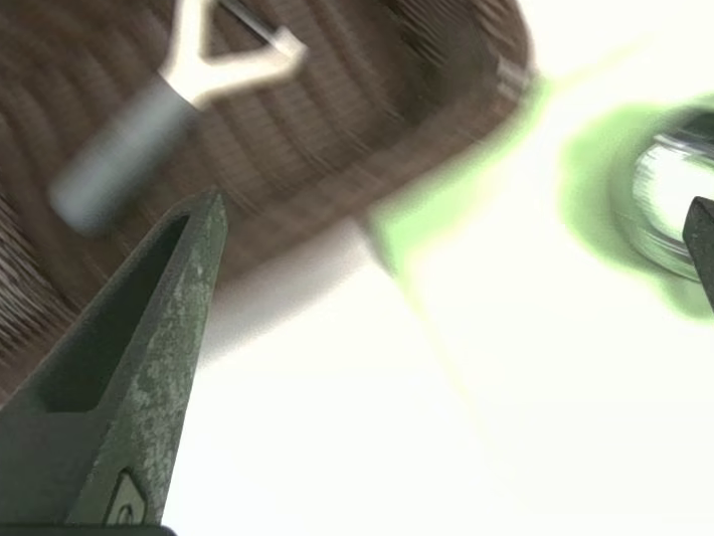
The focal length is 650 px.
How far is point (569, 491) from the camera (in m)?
0.302
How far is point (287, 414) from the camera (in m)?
0.327
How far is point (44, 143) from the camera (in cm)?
35.1
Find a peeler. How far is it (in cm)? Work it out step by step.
Pixel: (107, 175)
Endpoints: (67, 222), (250, 9)
Size in the image = sqrt((250 - 67)^2 + (222 - 9)^2) = 281 px
Real size ≈ 14.4 cm
Distance from the camera = focal length * real size / size in the image = 650 * 14.4 / 281 = 33.3 cm
